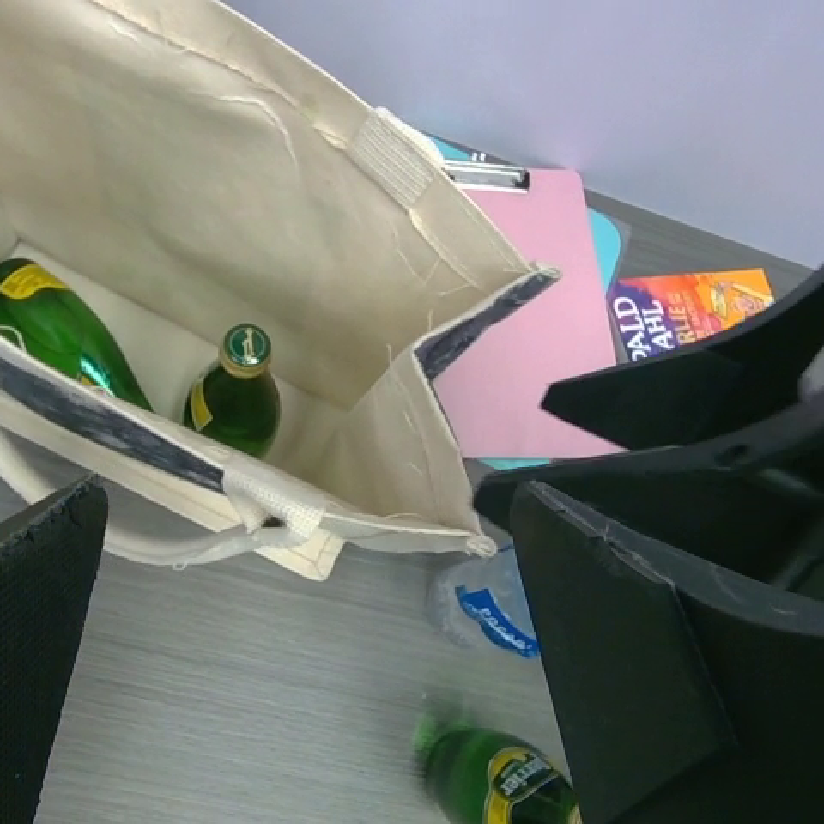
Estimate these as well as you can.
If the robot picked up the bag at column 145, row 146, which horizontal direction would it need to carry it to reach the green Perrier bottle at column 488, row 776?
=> Right
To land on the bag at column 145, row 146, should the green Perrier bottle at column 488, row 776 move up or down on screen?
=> Up
